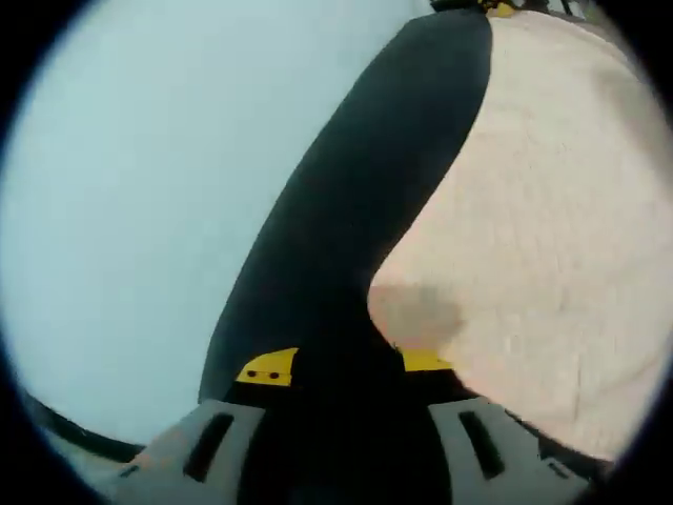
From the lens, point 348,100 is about 0.31 m away.
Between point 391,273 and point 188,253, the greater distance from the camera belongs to point 188,253.
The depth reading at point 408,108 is 0.21 m.
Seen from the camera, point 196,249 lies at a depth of 0.24 m.
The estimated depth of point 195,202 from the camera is 0.23 m.
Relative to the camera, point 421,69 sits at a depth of 0.23 m.
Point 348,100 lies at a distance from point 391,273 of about 0.32 m.
